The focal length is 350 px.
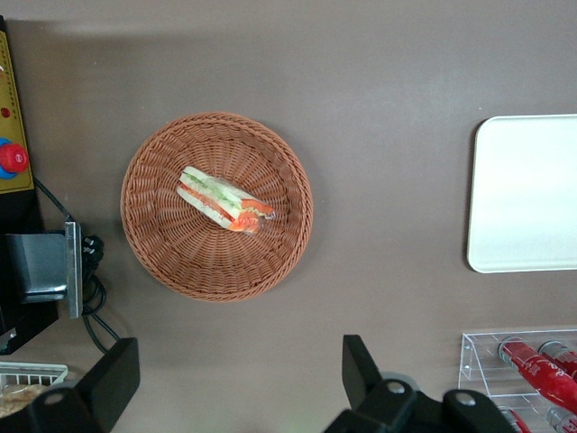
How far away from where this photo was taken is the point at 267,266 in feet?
1.879

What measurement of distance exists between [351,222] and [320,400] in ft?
1.146

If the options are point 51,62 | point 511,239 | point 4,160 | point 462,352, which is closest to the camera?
point 4,160

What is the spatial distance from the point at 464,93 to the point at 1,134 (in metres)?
0.696

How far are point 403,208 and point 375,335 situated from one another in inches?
9.31

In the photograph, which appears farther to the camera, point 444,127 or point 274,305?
point 274,305

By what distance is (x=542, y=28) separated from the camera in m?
0.541

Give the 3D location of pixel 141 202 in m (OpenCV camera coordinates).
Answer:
(-0.235, -0.029, 0.545)

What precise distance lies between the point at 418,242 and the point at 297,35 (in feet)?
1.285

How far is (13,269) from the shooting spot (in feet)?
1.674

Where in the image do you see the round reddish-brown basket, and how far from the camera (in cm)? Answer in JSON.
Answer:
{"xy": [162, 253], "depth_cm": 56.9}

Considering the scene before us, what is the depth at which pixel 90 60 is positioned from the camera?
538 millimetres

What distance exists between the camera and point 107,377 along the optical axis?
11.2cm

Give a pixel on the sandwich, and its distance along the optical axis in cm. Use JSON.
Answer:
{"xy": [223, 199], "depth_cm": 46.7}

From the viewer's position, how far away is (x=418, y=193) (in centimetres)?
58.9

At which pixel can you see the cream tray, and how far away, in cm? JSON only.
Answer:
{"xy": [527, 194], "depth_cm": 59.0}

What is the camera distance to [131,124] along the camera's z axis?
557mm

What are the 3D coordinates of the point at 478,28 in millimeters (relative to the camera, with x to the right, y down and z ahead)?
(291, -300, 540)

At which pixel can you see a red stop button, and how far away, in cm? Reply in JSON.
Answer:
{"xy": [13, 158], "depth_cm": 49.7}

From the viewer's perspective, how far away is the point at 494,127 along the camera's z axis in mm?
568

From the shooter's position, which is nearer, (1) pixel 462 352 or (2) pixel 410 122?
(2) pixel 410 122
